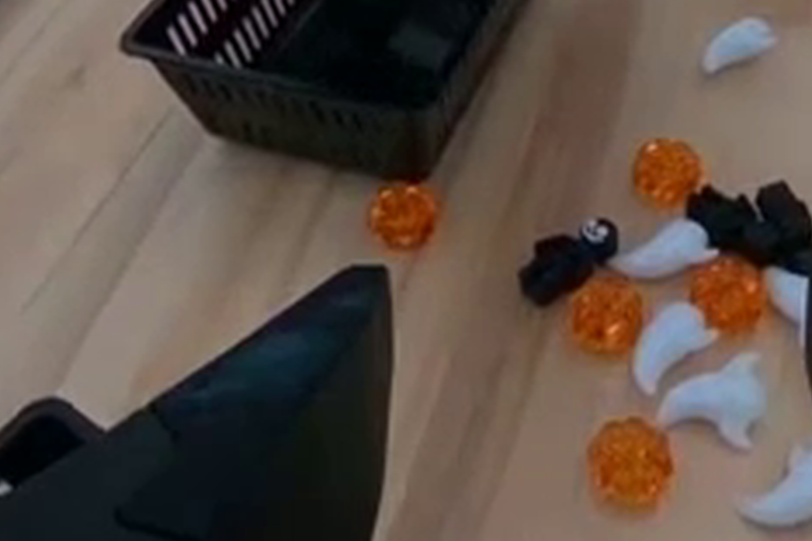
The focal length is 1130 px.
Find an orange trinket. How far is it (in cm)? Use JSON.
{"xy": [629, 452], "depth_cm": 30.9}
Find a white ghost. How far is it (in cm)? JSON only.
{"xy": [720, 397], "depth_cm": 31.7}
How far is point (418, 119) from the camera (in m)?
0.351
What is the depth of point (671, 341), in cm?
33.1
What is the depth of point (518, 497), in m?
0.306
